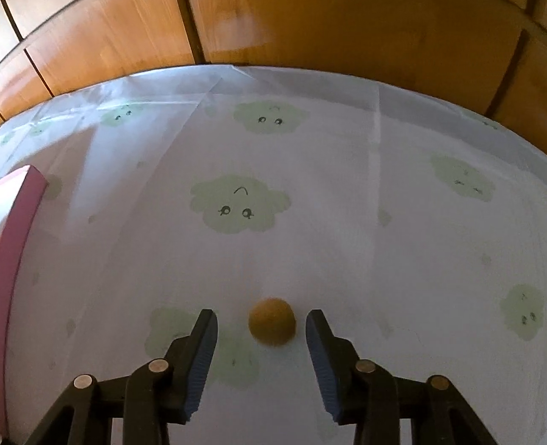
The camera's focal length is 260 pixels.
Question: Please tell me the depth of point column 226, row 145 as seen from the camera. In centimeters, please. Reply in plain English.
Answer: The depth is 19.5 centimeters.

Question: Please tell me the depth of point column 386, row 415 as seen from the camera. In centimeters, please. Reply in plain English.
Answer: The depth is 5.1 centimeters.

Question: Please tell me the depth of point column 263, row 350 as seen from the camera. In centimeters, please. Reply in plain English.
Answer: The depth is 12.2 centimeters.

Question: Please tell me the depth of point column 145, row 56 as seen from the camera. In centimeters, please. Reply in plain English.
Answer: The depth is 28.3 centimeters.

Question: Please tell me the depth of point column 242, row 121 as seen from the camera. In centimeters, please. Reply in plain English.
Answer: The depth is 20.8 centimeters.

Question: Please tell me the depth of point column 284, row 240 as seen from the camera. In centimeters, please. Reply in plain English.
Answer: The depth is 15.3 centimeters.

